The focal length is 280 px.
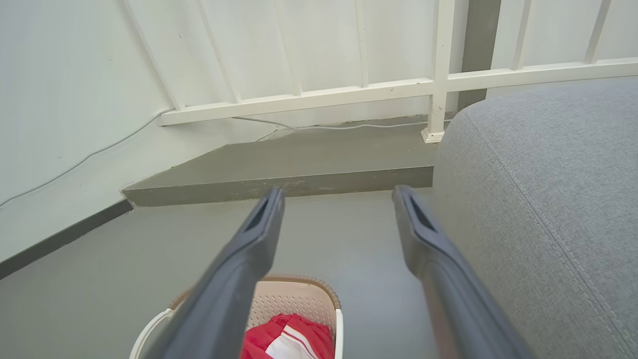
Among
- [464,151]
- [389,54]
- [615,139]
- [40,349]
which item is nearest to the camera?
[615,139]

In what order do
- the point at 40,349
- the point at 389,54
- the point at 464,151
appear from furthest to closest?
1. the point at 389,54
2. the point at 40,349
3. the point at 464,151

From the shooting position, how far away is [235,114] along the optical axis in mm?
833

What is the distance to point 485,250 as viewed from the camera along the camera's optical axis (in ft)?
0.99

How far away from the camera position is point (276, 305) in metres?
0.49

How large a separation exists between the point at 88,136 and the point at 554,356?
104.8 cm

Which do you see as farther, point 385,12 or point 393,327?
point 385,12

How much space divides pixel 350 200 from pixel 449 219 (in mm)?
369

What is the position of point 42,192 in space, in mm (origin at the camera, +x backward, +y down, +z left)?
(-769, 38, 776)

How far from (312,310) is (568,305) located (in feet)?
1.18

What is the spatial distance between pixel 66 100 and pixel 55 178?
0.23 m

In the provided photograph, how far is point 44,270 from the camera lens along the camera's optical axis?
2.525ft

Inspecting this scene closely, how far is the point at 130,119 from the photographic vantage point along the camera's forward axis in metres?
0.83

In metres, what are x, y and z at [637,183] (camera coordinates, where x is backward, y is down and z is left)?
(-0.216, 0.004, -0.276)

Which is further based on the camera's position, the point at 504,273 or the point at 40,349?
the point at 40,349

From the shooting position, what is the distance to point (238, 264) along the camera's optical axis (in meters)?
0.07

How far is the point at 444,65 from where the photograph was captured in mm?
688

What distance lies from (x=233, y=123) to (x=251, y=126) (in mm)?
67

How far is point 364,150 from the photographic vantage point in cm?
83.6

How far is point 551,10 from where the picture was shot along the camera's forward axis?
2.008 ft

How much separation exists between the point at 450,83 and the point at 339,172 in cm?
37.9

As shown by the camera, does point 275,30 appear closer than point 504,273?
No

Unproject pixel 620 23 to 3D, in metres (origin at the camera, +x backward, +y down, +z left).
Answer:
(-0.591, -0.378, -0.735)
